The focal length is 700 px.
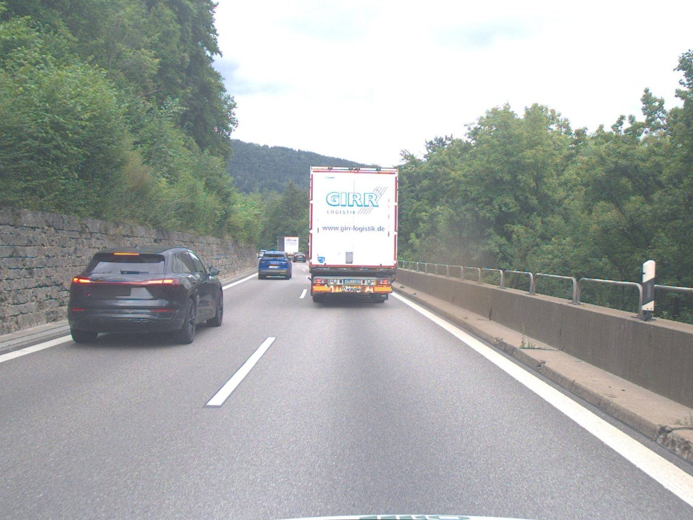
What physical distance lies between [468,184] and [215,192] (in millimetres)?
14757

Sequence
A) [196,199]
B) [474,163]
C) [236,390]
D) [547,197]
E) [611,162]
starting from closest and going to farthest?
[236,390] < [611,162] < [196,199] < [547,197] < [474,163]

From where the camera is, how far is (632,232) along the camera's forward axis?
2359 centimetres

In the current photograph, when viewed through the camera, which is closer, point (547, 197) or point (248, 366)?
point (248, 366)

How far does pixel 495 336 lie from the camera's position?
41.5 ft

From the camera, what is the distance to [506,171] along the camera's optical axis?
37.7 metres

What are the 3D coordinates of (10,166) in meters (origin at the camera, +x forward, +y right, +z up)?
(13.38, -6.29, 1.67)

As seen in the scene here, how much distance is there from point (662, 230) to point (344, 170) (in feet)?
32.1

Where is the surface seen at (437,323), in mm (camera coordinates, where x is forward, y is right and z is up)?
(16298, 2136, -1423)

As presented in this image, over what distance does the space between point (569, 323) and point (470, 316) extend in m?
6.20

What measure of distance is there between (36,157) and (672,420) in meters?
13.7

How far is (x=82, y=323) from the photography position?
10.4 m

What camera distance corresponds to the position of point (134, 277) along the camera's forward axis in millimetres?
10411

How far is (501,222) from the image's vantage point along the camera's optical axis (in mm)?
42959

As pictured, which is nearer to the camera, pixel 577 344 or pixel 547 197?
pixel 577 344

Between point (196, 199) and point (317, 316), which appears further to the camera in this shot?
point (196, 199)

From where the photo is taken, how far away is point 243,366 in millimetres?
9830

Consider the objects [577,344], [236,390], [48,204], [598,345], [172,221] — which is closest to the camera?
[236,390]

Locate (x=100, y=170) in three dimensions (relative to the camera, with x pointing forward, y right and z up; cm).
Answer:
(1874, -648, 224)

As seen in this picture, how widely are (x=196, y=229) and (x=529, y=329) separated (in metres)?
22.8

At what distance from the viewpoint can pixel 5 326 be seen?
41.1 feet

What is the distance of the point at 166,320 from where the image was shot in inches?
417

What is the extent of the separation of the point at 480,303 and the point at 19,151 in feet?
35.1
